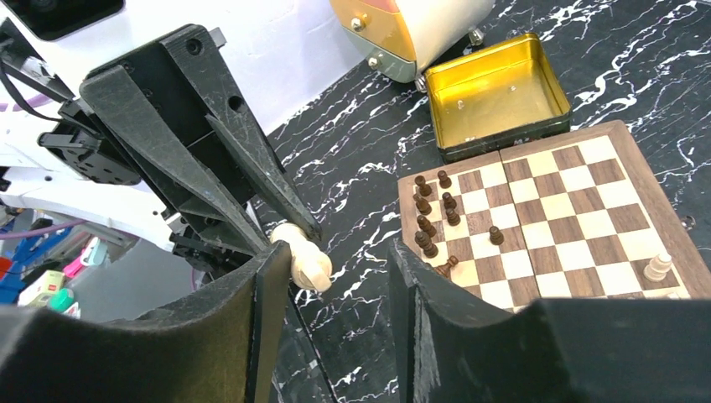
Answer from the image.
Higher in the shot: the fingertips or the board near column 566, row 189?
the board near column 566, row 189

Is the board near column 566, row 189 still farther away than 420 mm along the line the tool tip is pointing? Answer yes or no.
no

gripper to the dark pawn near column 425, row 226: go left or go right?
right

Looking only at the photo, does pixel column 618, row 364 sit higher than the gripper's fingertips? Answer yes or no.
no

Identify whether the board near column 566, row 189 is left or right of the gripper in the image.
right

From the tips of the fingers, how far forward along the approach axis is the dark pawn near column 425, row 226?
approx. 181 mm

